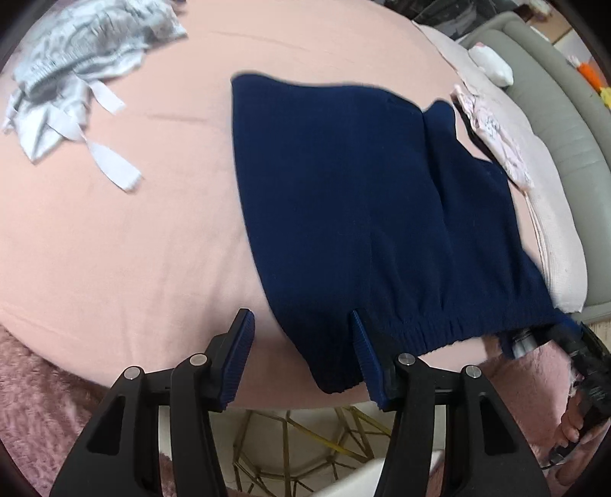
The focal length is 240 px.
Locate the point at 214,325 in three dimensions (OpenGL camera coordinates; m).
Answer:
(-0.049, -0.041, -0.123)

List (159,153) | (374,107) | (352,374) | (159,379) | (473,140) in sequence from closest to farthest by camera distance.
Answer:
1. (159,379)
2. (352,374)
3. (159,153)
4. (374,107)
5. (473,140)

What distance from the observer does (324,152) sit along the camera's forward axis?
0.453 ft

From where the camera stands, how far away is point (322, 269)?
12.1 cm

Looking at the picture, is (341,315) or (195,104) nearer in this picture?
(341,315)

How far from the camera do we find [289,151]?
134mm

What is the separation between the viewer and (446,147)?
0.558ft

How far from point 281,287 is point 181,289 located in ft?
0.195

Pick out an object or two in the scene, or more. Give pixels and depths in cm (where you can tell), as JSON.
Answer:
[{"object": "pink bed", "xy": [114, 249], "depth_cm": 11.4}, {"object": "navy blue knit garment", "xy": [362, 207], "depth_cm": 13.7}, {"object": "fluffy pink rug", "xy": [34, 401]}]

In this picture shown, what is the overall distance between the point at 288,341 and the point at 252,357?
2.3cm

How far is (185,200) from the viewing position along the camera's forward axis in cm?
13.7

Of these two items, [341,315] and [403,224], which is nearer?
[341,315]

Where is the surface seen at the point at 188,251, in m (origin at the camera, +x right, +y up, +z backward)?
(-0.067, 0.001, -0.129)

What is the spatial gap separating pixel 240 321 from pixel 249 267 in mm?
45

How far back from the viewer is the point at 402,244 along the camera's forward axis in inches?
5.63

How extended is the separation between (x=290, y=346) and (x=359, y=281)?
0.056 meters

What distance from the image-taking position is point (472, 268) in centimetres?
15.4

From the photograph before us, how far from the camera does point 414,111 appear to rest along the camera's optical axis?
7.08 inches
